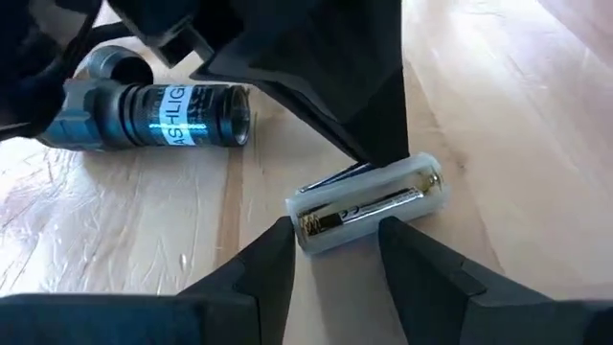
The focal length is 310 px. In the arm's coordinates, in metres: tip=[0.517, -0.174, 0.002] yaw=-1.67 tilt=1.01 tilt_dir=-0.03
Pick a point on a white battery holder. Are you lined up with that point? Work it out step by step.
White battery holder: at (374, 207)
Spot straight below the gripper: (337, 229)
Gap right in the image ~ 0.014 m
Gap up in the image ~ 0.005 m
Image right, in the arm's axes = (cos(yaw), sin(yaw)) = (cos(-1.67), sin(-1.67)) = (-0.099, -0.995)
Image up, in the arm's axes = (-sin(yaw), cos(yaw)) = (0.995, -0.099)
Move = gap right * image right + gap up * image up = 0.014 * (-0.099, -0.995) + 0.005 * (0.995, -0.099) = (0.004, -0.014) m
Target = tip + move = (0.517, -0.174) + (0.004, -0.014) = (0.521, -0.188) m
Length of the move = sqrt(0.004**2 + (-0.014)**2) = 0.015 m
Lined up (within 0.02 m)? 0.015 < 0.02, so yes
